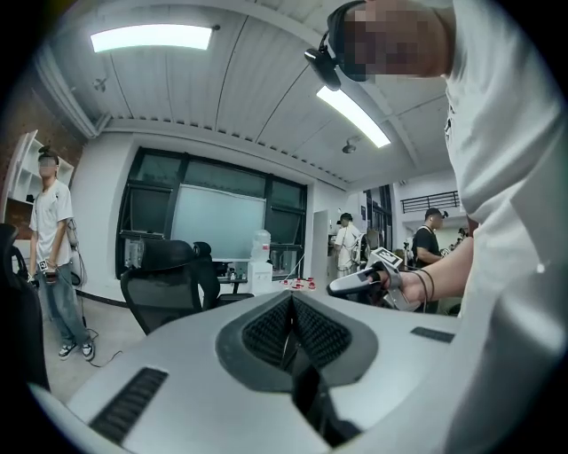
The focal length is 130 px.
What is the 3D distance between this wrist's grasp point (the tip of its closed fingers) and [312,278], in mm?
2744

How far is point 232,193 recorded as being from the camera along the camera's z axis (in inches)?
94.58

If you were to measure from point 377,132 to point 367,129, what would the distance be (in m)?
0.148

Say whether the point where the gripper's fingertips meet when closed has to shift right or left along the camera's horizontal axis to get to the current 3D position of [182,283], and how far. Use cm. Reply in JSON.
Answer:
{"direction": "left", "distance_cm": 65.3}

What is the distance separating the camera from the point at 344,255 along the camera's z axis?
2.005 meters

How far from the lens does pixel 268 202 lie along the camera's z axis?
272.5 cm

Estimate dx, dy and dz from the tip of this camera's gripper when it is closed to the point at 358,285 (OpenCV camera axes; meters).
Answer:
(0.125, 0.057, 0.114)

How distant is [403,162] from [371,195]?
3193mm

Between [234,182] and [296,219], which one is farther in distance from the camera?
[296,219]

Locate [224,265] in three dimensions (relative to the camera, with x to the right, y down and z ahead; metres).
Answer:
(-1.253, 0.785, 2.501)

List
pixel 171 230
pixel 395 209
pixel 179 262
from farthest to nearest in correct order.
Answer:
pixel 395 209 → pixel 171 230 → pixel 179 262

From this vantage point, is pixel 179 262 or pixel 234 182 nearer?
pixel 179 262

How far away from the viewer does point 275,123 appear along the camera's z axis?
1.739 meters

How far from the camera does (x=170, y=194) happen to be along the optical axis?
1775mm

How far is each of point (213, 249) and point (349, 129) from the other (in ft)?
9.893

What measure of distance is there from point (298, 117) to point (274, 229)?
2.100 metres

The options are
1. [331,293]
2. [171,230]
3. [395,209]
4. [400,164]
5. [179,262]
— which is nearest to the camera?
[331,293]

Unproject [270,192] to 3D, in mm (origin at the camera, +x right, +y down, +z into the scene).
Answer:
(-358, -717, 2763)

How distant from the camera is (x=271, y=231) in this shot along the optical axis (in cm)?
282.5

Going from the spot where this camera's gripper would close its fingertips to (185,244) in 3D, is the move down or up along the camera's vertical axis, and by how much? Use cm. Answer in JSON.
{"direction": "down", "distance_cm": 5.7}

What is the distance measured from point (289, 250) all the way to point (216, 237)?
1563 mm

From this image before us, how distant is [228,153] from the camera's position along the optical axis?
207.6 cm

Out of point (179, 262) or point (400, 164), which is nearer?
point (179, 262)

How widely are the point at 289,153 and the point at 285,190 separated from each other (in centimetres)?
84.3

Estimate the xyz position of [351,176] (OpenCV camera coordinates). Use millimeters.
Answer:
(1657, -1305, 3125)

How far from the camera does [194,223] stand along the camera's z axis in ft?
6.755

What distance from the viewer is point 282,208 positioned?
9.400ft
